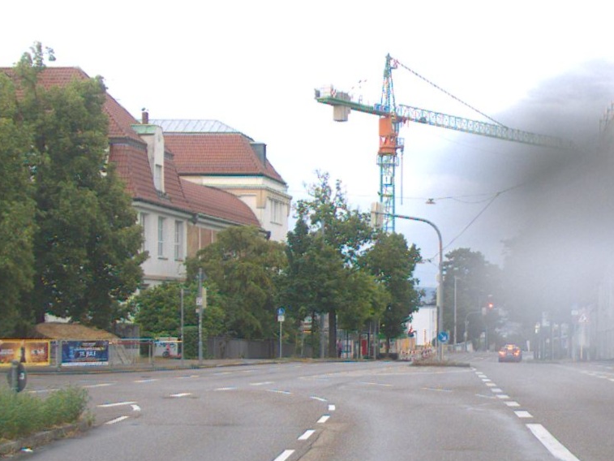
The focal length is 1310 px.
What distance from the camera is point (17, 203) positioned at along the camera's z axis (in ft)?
180

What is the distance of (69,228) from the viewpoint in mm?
59235

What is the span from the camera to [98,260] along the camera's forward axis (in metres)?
62.7

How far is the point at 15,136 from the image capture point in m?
54.0

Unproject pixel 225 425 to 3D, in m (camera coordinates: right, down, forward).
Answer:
(-1.22, 2.84, 20.11)

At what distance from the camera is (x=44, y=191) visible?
62248 millimetres

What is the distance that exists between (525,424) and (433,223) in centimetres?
3425

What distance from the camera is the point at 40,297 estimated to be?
59.9 metres

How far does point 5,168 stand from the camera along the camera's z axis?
2086 inches

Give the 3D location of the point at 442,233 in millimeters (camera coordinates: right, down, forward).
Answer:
(5594, 105, 53980)

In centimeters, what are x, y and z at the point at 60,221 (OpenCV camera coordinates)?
(-1064, -35, 5901)

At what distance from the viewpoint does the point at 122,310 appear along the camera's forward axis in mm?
65563

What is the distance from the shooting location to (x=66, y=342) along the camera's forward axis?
157 feet
